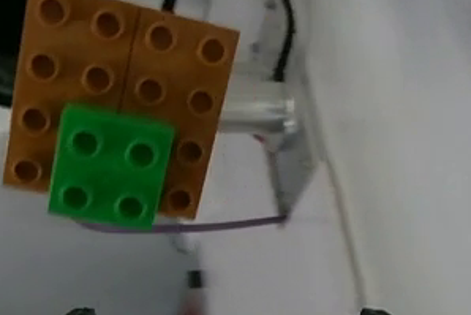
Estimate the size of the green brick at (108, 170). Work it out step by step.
True span ≈ 3.2 cm
Edges: (98, 223), (120, 114)
Apparent span = √((120 - 98)² + (223 - 114)²) = 111 px
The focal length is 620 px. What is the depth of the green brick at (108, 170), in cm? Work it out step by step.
Depth = focal length × true span / apparent span = 620 × 3.2 / 111 = 17.9 cm
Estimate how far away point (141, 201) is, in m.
0.18
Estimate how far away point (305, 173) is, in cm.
52.7
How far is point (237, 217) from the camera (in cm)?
72.8
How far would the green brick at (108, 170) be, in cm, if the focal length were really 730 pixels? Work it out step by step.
Depth = focal length × true span / apparent span = 730 × 3.2 / 111 = 21.0 cm
